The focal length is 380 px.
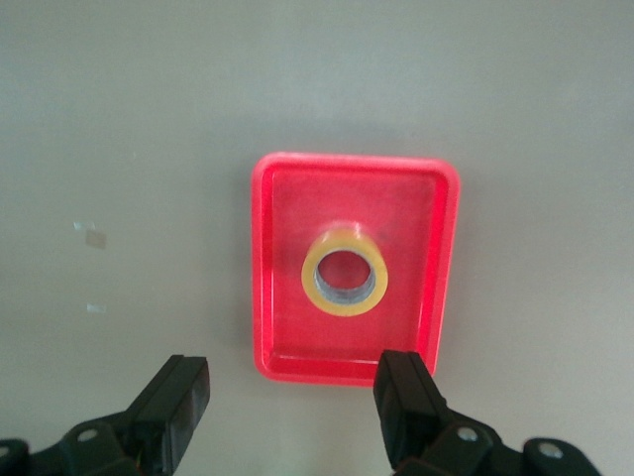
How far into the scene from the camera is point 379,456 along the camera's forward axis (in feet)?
2.06

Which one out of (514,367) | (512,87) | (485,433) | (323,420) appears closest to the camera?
(485,433)

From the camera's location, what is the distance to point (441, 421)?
5.88 inches

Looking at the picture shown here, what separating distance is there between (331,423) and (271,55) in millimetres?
553

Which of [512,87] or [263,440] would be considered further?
[263,440]

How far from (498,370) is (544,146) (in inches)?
12.98

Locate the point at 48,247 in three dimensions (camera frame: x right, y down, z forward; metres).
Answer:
(-0.404, 0.012, 0.565)

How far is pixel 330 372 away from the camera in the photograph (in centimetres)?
57.5

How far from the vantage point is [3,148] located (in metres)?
0.53

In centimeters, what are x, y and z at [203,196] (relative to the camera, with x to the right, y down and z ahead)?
(-16.1, -5.9, 53.2)

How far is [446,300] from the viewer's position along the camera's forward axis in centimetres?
55.2

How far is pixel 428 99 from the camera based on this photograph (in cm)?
48.2

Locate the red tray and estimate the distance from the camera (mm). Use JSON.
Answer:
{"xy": [260, 298], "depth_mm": 542}

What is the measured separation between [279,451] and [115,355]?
31.2cm

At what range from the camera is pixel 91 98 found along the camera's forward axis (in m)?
0.51

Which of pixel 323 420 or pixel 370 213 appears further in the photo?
pixel 323 420

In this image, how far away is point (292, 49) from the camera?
47.6 centimetres

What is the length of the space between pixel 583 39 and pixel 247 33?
407 mm
